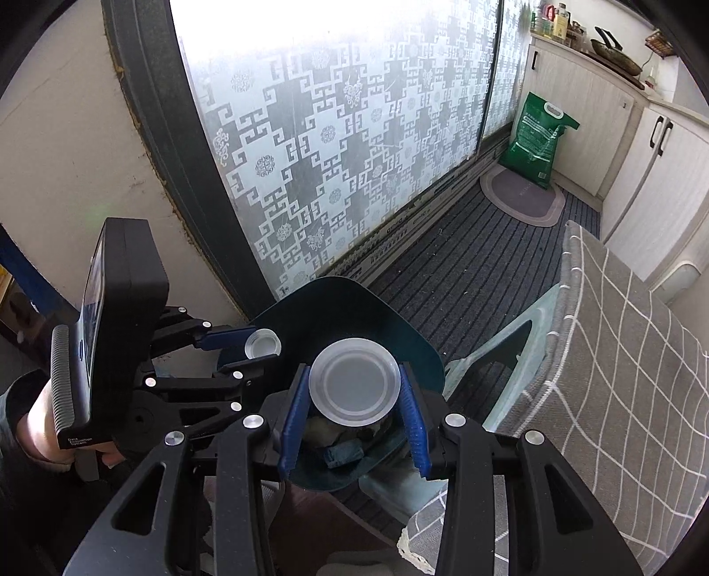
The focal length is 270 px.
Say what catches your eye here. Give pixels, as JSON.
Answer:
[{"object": "clear lid", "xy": [355, 388]}]

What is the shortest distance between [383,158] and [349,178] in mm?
92

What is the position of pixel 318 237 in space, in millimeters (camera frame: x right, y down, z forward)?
(-62, -108, 470)

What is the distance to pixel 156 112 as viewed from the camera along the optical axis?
0.139 m

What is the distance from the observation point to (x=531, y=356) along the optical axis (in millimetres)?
187

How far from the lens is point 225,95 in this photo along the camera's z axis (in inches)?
7.66

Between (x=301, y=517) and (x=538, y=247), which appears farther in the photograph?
(x=538, y=247)

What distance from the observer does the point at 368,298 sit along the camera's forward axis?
13.80 inches

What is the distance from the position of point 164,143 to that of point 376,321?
332mm

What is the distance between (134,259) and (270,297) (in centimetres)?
37.6

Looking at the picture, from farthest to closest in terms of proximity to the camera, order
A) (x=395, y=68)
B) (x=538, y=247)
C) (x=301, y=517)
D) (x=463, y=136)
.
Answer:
(x=538, y=247), (x=463, y=136), (x=301, y=517), (x=395, y=68)

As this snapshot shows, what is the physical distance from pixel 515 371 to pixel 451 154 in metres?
0.716

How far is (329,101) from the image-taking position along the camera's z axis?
29.8 cm

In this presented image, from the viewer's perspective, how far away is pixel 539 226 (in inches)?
32.26

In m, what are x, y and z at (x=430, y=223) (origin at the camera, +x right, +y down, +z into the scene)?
(0.240, -0.236, 0.801)

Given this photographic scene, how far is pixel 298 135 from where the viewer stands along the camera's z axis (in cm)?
30.1

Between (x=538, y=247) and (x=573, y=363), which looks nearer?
(x=573, y=363)

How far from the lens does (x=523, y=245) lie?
0.766m
